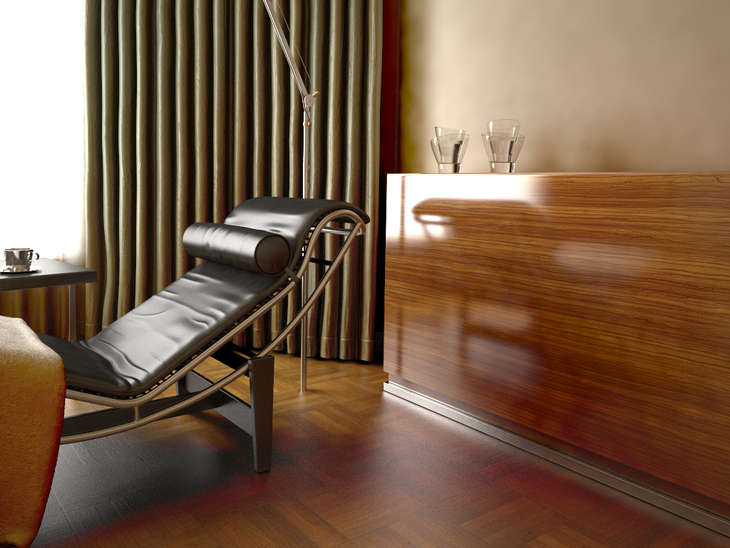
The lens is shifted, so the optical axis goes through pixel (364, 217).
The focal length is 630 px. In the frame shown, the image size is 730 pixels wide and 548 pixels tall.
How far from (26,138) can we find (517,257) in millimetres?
2461

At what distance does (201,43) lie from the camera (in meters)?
3.06

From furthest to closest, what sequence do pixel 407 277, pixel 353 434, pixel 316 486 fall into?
1. pixel 407 277
2. pixel 353 434
3. pixel 316 486

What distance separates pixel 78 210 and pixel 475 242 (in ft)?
7.05

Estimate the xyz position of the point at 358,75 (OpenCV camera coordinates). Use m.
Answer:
(-0.03, -0.67, 2.97)

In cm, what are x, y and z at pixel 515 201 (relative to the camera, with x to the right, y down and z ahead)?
(49, -5, 204)

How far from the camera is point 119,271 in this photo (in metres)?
3.22

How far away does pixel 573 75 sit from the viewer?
2.36 metres

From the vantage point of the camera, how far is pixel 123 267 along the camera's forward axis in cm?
313

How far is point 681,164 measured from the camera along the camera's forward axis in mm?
2048

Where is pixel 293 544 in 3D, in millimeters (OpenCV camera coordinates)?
(-169, 772, 1488)

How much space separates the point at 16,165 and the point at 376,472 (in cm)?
231

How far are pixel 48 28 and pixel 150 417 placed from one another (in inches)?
90.8

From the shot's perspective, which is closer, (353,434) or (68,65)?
(353,434)

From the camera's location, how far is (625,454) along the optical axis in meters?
1.75

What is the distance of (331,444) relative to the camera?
2058 millimetres

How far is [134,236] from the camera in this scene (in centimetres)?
317

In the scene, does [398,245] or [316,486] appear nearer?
[316,486]

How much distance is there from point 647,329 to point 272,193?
1916 mm

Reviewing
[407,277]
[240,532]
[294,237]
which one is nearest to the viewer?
[240,532]

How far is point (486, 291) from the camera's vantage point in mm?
2141

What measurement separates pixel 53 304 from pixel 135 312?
1.36 m

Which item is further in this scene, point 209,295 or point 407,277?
point 407,277
